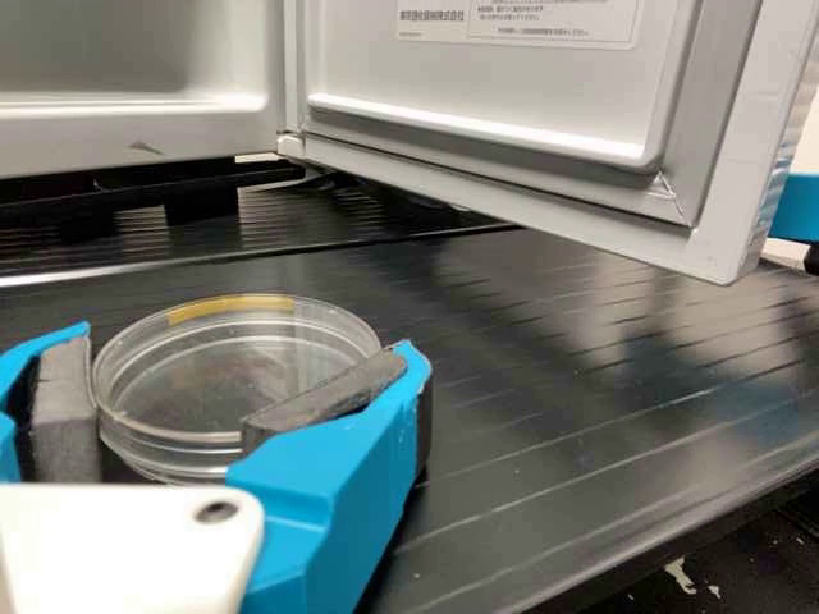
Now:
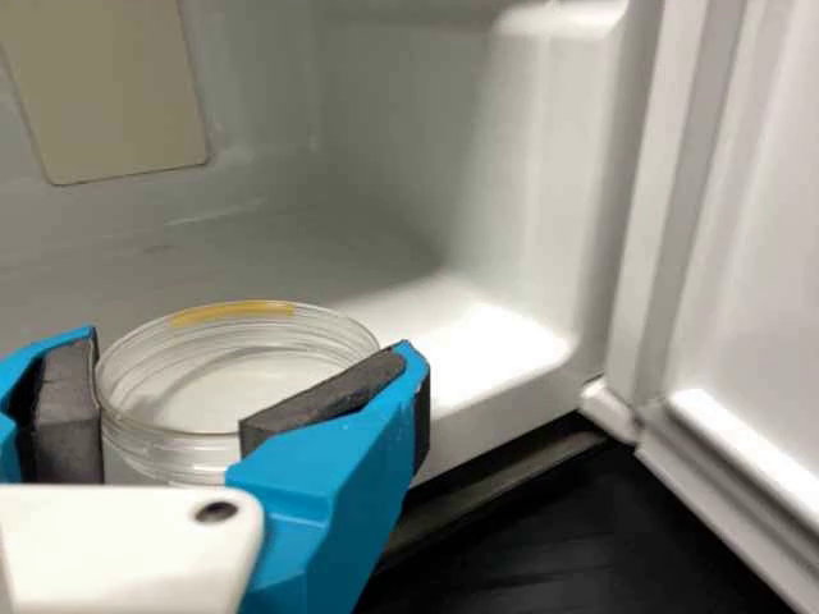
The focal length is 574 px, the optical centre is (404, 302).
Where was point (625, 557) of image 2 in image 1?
[301, 215]
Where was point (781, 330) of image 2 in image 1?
[346, 33]
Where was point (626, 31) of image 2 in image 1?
out of view
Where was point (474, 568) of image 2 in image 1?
[208, 220]
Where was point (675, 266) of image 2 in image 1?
[307, 23]
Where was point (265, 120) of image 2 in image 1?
out of view
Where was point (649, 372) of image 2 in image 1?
[305, 100]
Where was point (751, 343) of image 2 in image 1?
[338, 48]
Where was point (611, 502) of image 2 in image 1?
[297, 204]
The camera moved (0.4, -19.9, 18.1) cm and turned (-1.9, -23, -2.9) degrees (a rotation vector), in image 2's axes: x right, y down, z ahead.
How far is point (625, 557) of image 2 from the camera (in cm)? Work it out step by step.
Same point in image 1: (301, 215)
Lens distortion: small
With the camera's turn undone = (301, 215) rotated by (1.9, 23, 2.9) degrees = (540, 195)
Parallax in y = 195 − 557 = -362 px
Pixels from centre = 195 − 302 = -107 px
Depth = (focal length × move down − pixels from centre × move ahead) / parallax = (574 × (-19.9) − (-107) × 18.1) / (-362) = (-11422.6 − (-1936.7)) / (-362) = -9485.9 / (-362) = 26.2 cm
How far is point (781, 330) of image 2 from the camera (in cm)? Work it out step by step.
Same point in image 1: (346, 33)
Lens distortion: small
With the camera's turn undone = (346, 33) rotated by (1.9, 23, 2.9) degrees = (599, -1)
Parallax in y = -1 − 330 = -331 px
Pixels from centre = -1 − 302 = -303 px
Depth = (focal length × move down − pixels from centre × move ahead) / parallax = (574 × (-19.9) − (-303) × 18.1) / (-331) = (-11422.6 − (-5484.3)) / (-331) = -5938.3 / (-331) = 17.9 cm
